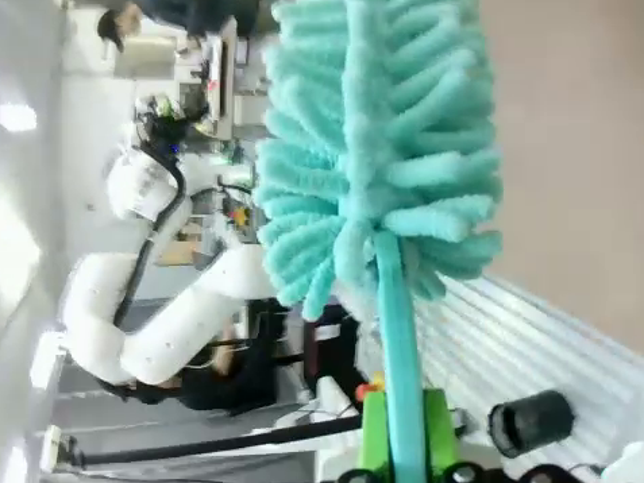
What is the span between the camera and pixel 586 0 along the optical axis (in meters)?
0.390

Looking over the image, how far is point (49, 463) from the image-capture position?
0.526 m

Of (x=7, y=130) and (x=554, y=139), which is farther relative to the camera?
(x=7, y=130)

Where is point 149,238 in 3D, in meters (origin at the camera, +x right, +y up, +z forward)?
(-0.394, 0.013, 1.077)

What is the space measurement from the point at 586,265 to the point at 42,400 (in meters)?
5.019

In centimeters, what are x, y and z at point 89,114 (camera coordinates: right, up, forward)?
(-295.0, 166.9, 567.8)

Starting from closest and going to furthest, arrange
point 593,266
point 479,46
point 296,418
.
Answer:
1. point 479,46
2. point 593,266
3. point 296,418

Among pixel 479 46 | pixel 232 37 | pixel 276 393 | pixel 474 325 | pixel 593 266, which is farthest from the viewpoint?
pixel 276 393

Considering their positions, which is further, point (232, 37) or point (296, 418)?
point (232, 37)

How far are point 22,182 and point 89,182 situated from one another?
171.0 cm

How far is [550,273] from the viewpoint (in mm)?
463

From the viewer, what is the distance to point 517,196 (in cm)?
50.9

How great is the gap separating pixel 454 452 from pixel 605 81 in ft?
1.335

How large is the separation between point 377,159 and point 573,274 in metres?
0.367

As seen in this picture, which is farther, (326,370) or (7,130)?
(7,130)

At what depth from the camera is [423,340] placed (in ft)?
3.140

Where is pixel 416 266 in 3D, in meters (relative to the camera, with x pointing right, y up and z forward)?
(0.030, -0.008, 0.155)

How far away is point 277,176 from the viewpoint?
16.4 centimetres

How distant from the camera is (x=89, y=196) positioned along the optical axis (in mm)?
6003

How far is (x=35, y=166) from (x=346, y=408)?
4943 millimetres

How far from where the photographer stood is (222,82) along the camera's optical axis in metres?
2.292

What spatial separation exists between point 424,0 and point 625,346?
362 millimetres

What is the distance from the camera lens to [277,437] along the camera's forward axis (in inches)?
25.64
